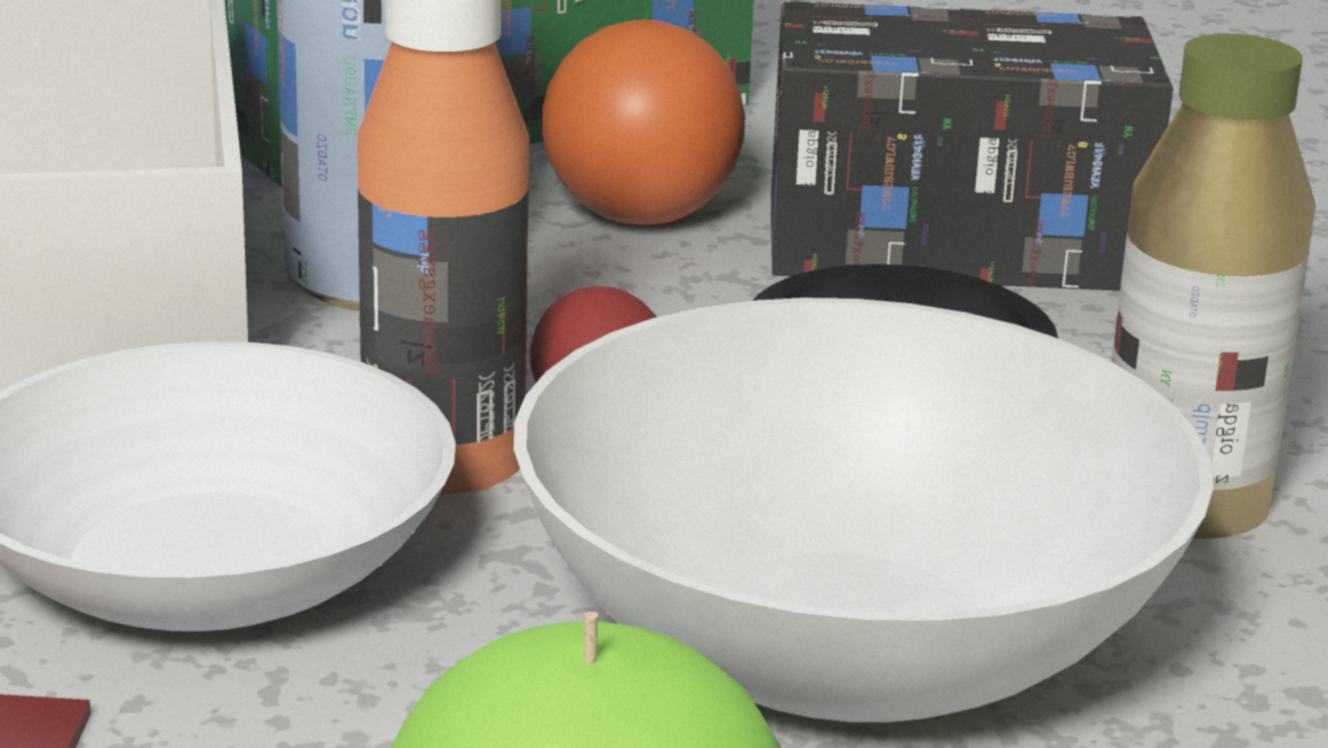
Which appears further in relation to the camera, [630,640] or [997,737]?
[997,737]

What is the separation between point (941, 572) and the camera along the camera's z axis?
69.0 centimetres

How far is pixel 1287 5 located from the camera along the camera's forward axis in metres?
1.154

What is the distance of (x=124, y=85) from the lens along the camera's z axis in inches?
35.20

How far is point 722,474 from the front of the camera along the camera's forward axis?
706 millimetres

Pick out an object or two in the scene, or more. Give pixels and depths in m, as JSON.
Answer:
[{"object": "bowl", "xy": [212, 480], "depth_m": 0.718}]

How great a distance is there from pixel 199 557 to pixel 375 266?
0.090m

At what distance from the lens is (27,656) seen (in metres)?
0.646

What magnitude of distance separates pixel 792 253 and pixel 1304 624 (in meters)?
0.244

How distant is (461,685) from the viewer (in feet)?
1.678

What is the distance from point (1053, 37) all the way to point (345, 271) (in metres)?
0.245

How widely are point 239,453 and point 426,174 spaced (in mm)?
97

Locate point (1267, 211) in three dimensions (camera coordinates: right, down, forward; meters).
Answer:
(0.155, -0.042, 0.682)

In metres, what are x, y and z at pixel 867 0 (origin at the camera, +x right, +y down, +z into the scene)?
(0.087, -0.160, 1.139)

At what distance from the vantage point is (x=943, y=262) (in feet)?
2.840

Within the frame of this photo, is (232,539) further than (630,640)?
Yes

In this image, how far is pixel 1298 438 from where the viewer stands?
2.550 ft

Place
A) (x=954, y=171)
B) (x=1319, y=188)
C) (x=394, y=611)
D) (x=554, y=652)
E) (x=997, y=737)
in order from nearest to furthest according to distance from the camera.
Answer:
1. (x=554, y=652)
2. (x=997, y=737)
3. (x=394, y=611)
4. (x=954, y=171)
5. (x=1319, y=188)
